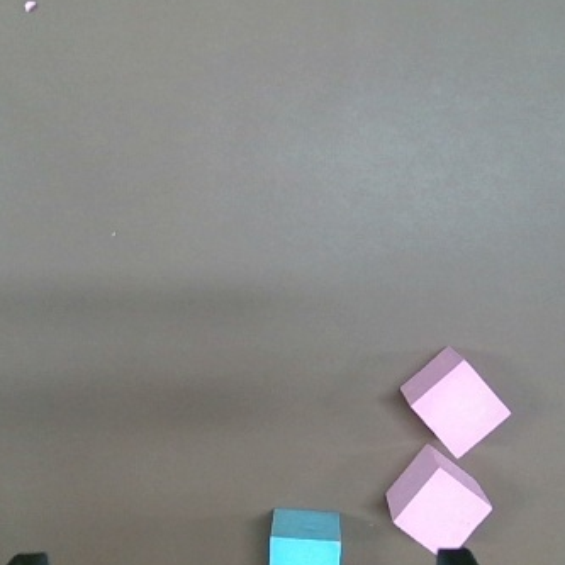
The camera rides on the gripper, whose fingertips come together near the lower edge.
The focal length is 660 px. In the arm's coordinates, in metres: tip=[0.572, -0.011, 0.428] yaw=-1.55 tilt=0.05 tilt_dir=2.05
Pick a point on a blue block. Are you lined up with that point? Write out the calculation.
Blue block: pixel (306, 537)
Where the gripper would land: (295, 319)
Error right in the picture: about 0.010 m
Error up in the picture: about -0.184 m
Picture right, in the arm's axes = (cos(yaw), sin(yaw)) = (cos(-1.55), sin(-1.55)) = (0.021, -1.000)
Picture up, in the arm's axes = (-sin(yaw), cos(yaw)) = (1.000, 0.021)
Move = error right * picture right + error up * picture up = 0.010 * (0.021, -1.000) + (-0.184) * (1.000, 0.021) = (-0.184, -0.014) m
Target = tip + move = (0.572, -0.011) + (-0.184, -0.014) = (0.388, -0.025) m
Length of the move = sqrt((-0.184)^2 + (-0.014)^2) = 0.185 m
Lined up (within 0.02 m)? 0.185 >= 0.02, so no
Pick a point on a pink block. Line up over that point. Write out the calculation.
Pink block: pixel (445, 392)
Where the gripper would land: (295, 319)
Error right in the picture: about 0.124 m
Error up in the picture: about -0.054 m
Picture right, in the arm's axes = (cos(yaw), sin(yaw)) = (cos(-1.55), sin(-1.55)) = (0.021, -1.000)
Picture up, in the arm's axes = (-sin(yaw), cos(yaw)) = (1.000, 0.021)
Move = error right * picture right + error up * picture up = 0.124 * (0.021, -1.000) + (-0.054) * (1.000, 0.021) = (-0.051, -0.125) m
Target = tip + move = (0.572, -0.011) + (-0.051, -0.125) = (0.521, -0.136) m
Length of the move = sqrt((-0.051)^2 + (-0.125)^2) = 0.135 m
Already lined up (within 0.02 m)? 0.135 >= 0.02, so no
